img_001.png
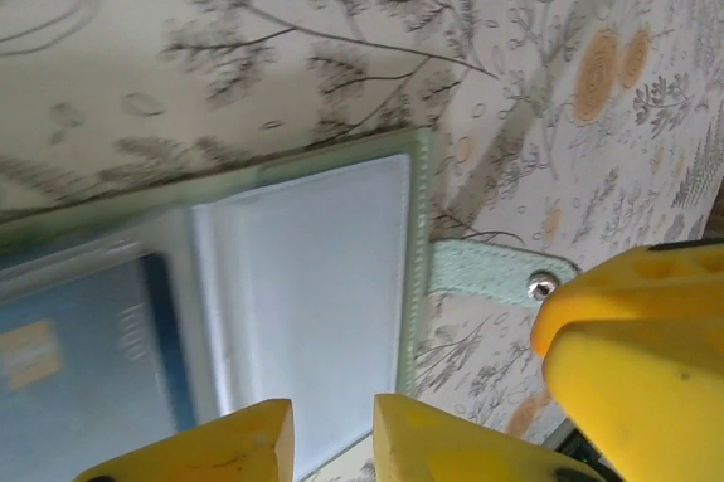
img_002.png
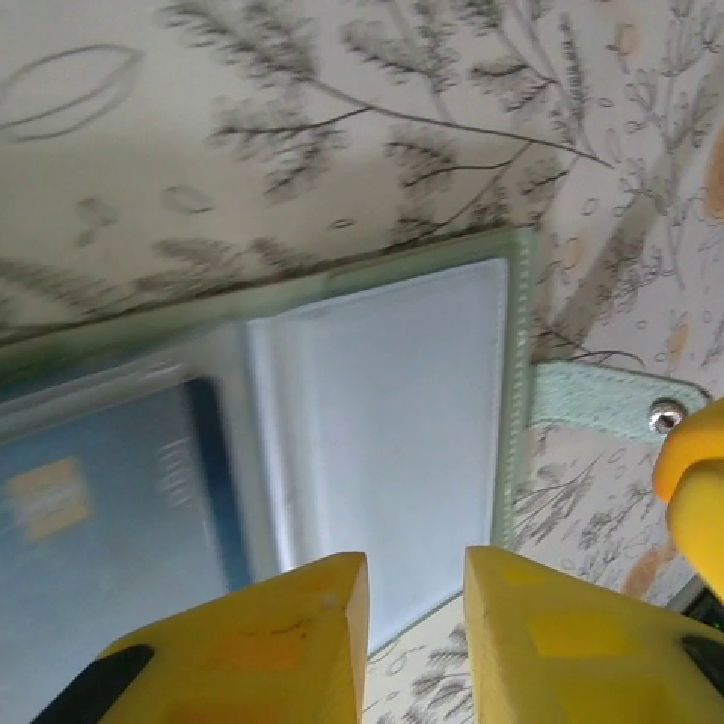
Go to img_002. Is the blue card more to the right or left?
left
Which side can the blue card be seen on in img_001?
left
